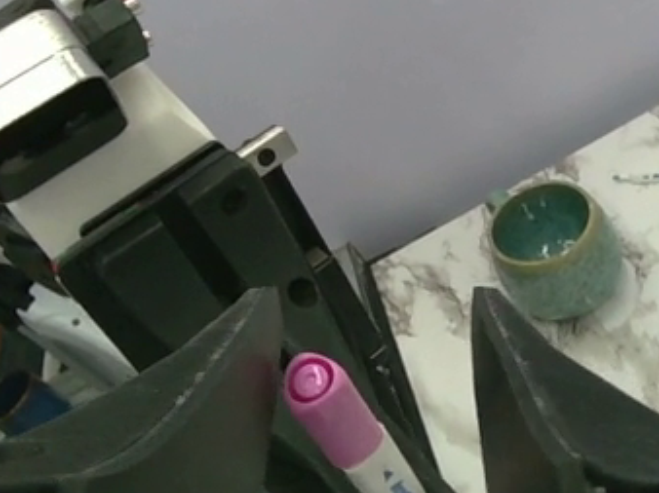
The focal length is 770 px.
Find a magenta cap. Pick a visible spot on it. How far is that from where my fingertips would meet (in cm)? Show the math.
Where the fingertips would meet: pixel (373, 308), depth ~ 14.9 cm
Magenta cap: pixel (328, 406), depth ~ 14.1 cm
Forward = object depth - fingertip depth = 14.1 - 14.9 = -0.8 cm
Right of the fingertips ~ -0.8 cm
Down from the fingertips ~ 1.7 cm
Distance = sqrt(forward**2 + right**2 + down**2) = sqrt((-0.8)**2 + (-0.8)**2 + 1.7**2) = 2.0 cm
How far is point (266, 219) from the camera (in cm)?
22.0
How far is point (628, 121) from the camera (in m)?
0.794
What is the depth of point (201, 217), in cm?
21.2
